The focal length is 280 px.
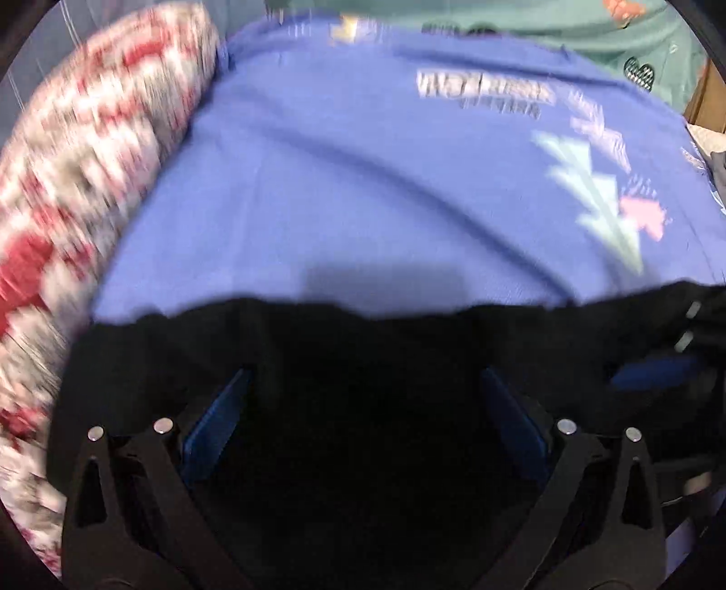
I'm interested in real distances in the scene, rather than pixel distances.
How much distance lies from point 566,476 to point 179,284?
0.210 m

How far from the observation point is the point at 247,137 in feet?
0.707

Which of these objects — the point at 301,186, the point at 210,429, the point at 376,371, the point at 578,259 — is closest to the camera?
the point at 210,429

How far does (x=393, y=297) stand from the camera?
0.144 metres

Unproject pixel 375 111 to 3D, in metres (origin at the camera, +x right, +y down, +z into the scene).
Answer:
(0.011, -0.156, 0.212)

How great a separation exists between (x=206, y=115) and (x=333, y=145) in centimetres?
20.4

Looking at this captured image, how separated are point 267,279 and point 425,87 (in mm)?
242

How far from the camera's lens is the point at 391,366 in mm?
111

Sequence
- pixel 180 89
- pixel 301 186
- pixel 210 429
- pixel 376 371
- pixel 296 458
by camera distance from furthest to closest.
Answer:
pixel 180 89 > pixel 301 186 > pixel 376 371 > pixel 296 458 > pixel 210 429

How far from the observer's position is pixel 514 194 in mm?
168

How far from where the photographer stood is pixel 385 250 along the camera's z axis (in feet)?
0.513

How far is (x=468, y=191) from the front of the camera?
170 millimetres

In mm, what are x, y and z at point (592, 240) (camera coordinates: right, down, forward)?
(164, -34, 146)

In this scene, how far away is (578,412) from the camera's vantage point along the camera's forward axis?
93 mm

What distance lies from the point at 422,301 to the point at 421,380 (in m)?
0.046

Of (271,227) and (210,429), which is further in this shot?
(271,227)

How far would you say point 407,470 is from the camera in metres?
0.087

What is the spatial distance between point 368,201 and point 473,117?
143 millimetres

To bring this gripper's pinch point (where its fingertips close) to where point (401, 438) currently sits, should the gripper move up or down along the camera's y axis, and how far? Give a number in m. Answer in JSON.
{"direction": "down", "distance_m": 0.023}

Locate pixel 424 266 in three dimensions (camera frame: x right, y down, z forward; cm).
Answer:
(3.4, -1.2, 15.0)

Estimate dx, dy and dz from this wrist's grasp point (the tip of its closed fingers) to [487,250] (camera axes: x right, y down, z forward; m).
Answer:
(0.073, -0.057, 0.021)

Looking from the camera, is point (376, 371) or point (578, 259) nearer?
point (376, 371)

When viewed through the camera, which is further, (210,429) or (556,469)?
(210,429)

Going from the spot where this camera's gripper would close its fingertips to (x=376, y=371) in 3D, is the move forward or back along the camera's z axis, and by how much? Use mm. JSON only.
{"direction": "back", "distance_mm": 21}

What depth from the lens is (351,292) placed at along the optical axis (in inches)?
5.78

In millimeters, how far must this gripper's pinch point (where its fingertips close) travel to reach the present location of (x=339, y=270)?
51

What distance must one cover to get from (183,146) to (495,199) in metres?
0.322
